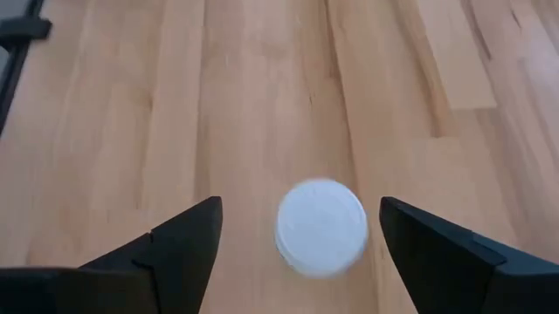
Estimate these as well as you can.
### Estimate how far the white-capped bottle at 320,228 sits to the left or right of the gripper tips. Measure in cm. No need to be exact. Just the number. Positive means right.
1

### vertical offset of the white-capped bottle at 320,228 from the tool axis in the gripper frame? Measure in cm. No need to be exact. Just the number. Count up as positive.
-2

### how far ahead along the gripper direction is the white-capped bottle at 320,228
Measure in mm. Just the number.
18

